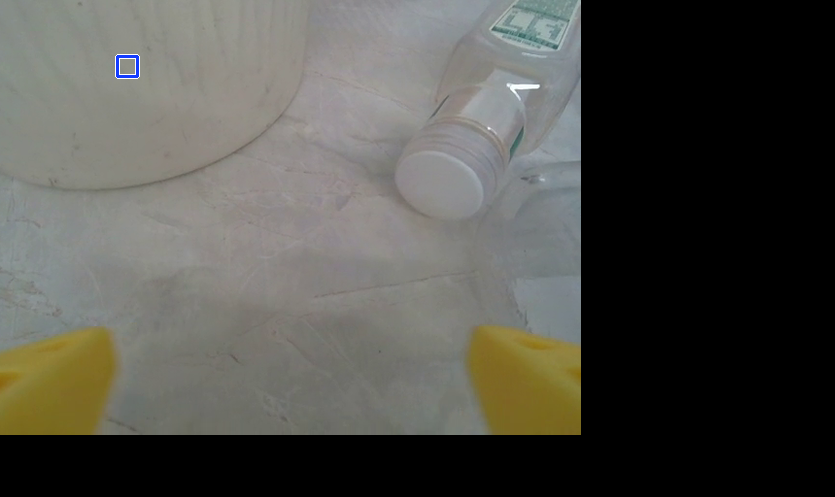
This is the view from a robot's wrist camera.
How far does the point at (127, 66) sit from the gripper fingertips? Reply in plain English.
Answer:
The point at (127, 66) lies roughly 9.9 cm from the fingertips.
